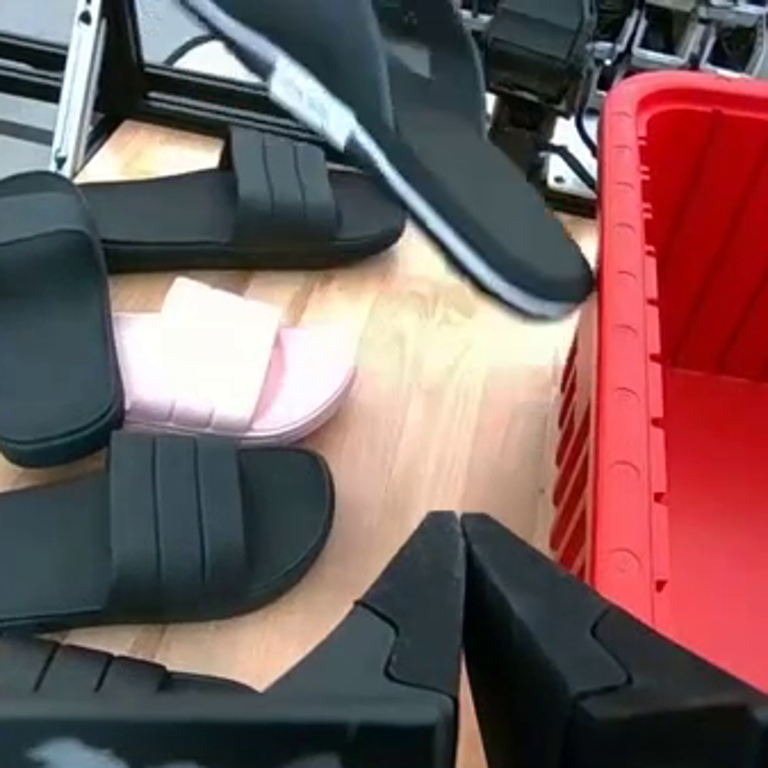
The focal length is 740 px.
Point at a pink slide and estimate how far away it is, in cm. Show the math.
Pixel: (235, 377)
Edge pixels: (118, 348), (351, 378)
Size in pixels = √((351 − 118)² + (378 − 348)²) = 235 px
Real size ≈ 14.6 cm
Distance from the camera = focal length × real size / size in pixels = 740 × 14.6 / 235 = 46.0 cm
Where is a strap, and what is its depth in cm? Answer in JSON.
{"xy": [281, 169], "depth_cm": 54.9}
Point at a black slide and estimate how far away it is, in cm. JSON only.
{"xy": [169, 538], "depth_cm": 36.1}
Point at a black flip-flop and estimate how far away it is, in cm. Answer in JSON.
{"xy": [23, 254], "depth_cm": 44.5}
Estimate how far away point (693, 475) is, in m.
0.473
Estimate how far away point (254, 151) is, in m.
0.551
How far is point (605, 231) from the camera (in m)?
0.312
